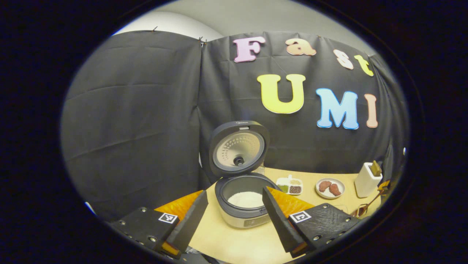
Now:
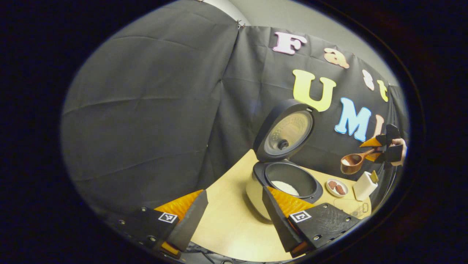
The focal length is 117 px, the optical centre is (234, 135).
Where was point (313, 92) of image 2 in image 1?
[282, 93]
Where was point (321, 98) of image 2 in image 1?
[292, 98]
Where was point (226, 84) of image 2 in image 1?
[202, 109]
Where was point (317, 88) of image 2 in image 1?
[285, 89]
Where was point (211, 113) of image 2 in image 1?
[196, 136]
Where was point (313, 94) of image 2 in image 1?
[283, 96]
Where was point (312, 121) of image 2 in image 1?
[260, 135]
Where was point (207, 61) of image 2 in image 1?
[178, 93]
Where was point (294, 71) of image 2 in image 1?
[259, 77]
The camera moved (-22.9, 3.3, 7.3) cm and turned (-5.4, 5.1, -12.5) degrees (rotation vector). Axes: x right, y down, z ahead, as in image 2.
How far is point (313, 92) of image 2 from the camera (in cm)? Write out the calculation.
Same point in image 1: (282, 93)
Lens distortion: too large to triangulate
Depth by eye ≈ 64.6 cm
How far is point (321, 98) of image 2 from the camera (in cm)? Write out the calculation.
Same point in image 1: (292, 98)
Lens distortion: too large to triangulate
Depth by eye ≈ 62.9 cm
